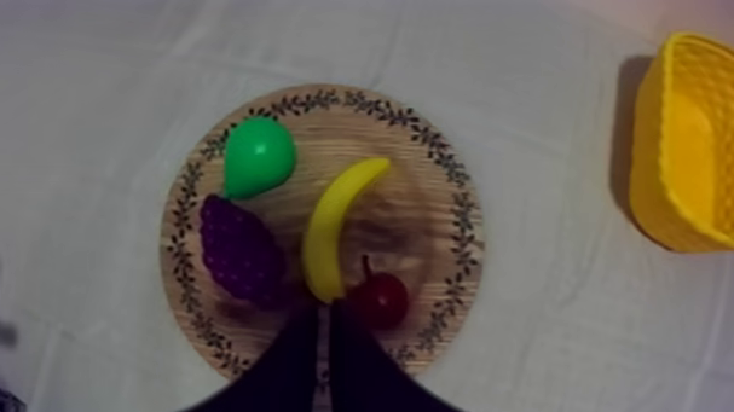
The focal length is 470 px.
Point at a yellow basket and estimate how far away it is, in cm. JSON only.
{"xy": [682, 145], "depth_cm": 43.6}
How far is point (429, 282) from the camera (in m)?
0.419
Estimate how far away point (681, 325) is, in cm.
40.4
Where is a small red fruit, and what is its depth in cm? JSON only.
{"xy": [383, 301], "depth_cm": 38.7}
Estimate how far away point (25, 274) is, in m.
0.447
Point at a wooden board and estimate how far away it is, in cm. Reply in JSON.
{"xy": [450, 206], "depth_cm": 42.8}
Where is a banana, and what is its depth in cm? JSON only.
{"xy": [334, 224], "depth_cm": 40.6}
